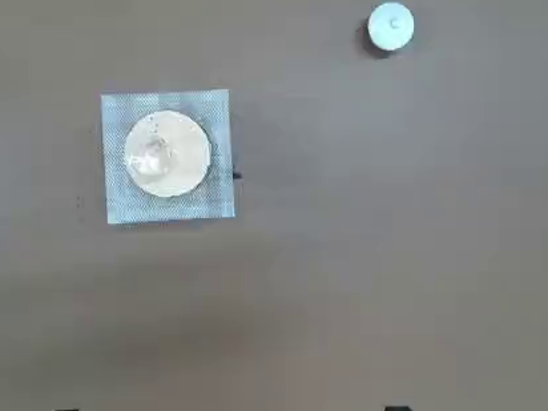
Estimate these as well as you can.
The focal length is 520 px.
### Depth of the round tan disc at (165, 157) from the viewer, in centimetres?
49.8 centimetres

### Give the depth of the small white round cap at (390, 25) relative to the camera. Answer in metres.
0.574 metres

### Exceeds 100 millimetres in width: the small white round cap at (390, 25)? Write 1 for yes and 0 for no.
0

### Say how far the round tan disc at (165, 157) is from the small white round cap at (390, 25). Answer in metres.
0.295 metres

